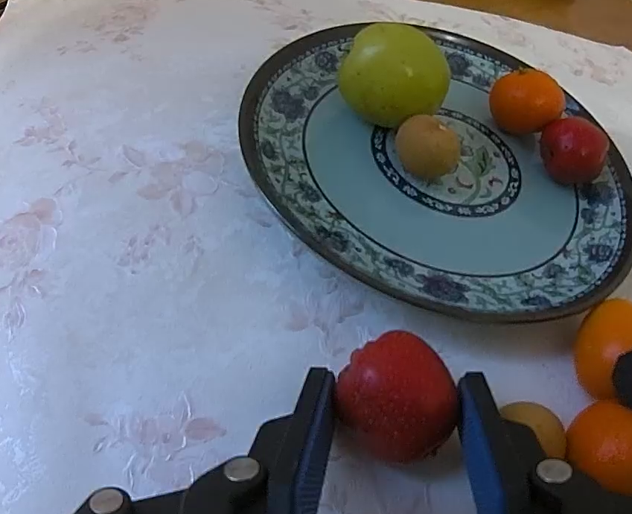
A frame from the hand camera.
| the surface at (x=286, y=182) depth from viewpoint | 16 centimetres. |
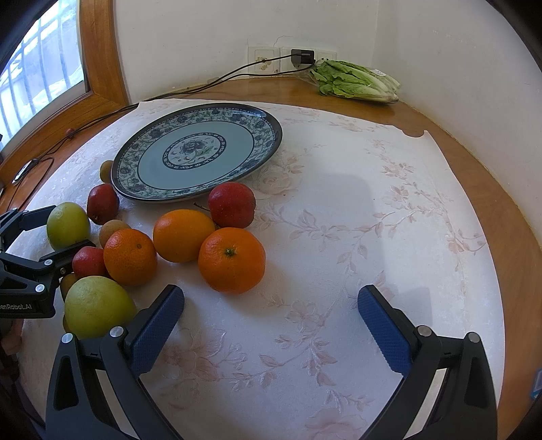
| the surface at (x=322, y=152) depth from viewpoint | 20 centimetres. |
